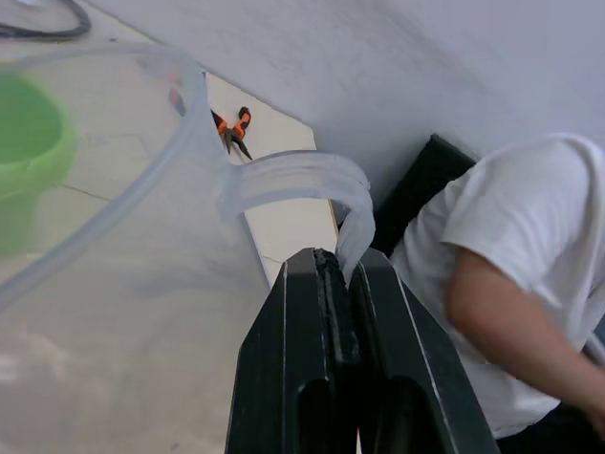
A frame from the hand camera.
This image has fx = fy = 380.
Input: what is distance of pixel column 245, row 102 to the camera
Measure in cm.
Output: 59.6
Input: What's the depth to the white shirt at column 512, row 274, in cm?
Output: 48.1
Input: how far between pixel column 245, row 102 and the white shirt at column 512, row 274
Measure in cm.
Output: 45.9
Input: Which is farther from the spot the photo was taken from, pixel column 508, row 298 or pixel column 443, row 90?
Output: pixel column 443, row 90
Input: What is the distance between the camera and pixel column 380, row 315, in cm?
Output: 6.3
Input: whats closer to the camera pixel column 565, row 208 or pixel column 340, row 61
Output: pixel column 565, row 208
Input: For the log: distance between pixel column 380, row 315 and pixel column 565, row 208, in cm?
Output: 57.0
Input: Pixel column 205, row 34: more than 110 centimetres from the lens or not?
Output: No
